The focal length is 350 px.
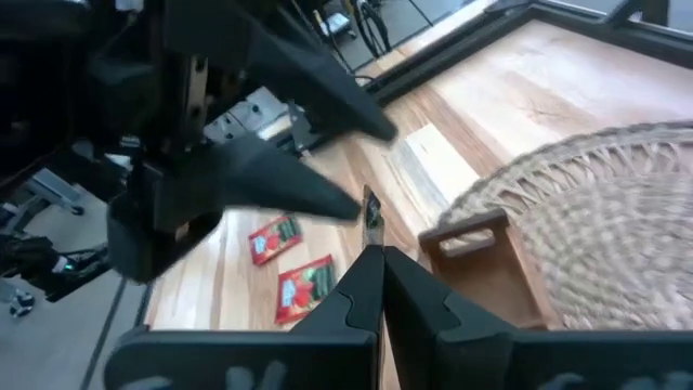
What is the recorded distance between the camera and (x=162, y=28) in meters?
0.11

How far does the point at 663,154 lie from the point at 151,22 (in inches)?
15.05

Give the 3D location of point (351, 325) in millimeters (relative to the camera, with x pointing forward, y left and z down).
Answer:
(60, -1, 22)

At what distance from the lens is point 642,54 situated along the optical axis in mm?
388

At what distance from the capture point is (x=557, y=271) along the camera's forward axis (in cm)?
27.7

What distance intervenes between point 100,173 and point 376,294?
2.000 feet

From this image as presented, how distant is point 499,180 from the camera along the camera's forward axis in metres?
0.36

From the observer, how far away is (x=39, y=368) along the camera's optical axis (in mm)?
2133

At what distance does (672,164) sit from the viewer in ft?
0.95

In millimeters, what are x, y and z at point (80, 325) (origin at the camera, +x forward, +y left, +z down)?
(2233, 1715, 821)

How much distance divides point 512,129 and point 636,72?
136mm

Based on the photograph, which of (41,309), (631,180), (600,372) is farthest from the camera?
(41,309)

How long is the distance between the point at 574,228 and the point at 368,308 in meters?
0.29

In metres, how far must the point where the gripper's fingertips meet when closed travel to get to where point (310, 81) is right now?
0.06

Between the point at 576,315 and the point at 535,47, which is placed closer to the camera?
the point at 576,315

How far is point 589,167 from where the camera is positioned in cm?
32.3

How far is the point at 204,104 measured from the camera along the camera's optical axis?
0.14 metres

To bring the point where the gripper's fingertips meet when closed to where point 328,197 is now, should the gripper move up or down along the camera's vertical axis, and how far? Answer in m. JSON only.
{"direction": "up", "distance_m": 0.018}

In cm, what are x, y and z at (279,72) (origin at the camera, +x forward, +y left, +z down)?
(11.0, 2.1, -3.9)

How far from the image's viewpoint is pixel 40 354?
223.2 cm

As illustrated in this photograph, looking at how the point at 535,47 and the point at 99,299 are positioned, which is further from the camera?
the point at 99,299

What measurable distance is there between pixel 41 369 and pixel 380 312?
2944 millimetres

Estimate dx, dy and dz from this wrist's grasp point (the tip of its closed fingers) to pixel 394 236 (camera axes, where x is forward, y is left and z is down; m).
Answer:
(0.277, -0.041, 0.024)

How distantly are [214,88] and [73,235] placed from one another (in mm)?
3587

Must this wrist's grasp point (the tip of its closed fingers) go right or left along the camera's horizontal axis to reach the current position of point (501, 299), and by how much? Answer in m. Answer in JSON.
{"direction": "right", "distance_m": 0.112}

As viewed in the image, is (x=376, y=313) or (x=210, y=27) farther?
(x=210, y=27)

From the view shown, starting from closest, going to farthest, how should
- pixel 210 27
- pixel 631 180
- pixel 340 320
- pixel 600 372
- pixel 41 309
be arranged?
pixel 600 372 < pixel 340 320 < pixel 210 27 < pixel 631 180 < pixel 41 309
